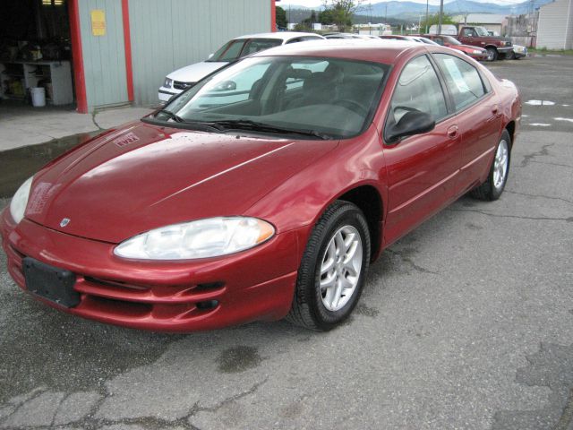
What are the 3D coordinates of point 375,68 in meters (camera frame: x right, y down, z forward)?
(0.57, -0.93, 3.68)

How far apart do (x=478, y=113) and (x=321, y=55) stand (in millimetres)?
1447

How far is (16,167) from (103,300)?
4794 millimetres

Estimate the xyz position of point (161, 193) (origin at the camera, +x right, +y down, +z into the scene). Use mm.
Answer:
(-595, -104, 2750)

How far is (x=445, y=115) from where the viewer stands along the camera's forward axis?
13.3ft

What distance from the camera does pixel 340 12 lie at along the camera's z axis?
46.3m

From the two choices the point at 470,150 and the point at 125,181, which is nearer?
the point at 125,181

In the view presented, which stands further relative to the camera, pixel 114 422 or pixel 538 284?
pixel 538 284

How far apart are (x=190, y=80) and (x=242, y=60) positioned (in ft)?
19.1

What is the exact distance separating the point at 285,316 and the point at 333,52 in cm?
193

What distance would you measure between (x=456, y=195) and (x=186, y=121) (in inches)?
82.9

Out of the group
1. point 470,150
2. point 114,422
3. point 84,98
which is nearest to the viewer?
point 114,422

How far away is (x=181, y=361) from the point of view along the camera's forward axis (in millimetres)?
2834

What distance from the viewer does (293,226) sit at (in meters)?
2.67

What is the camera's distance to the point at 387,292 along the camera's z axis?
3.58 m

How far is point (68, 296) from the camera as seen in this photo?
257cm

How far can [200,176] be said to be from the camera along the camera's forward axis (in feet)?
9.39

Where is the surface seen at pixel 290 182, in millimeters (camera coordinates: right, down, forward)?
(19, -157, 2781)

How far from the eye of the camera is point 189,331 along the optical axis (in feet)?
8.36

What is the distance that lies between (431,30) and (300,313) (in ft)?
157

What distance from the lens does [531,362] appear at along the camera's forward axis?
2.81 metres

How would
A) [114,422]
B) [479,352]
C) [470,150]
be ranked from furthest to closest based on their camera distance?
[470,150]
[479,352]
[114,422]

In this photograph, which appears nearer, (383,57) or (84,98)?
(383,57)
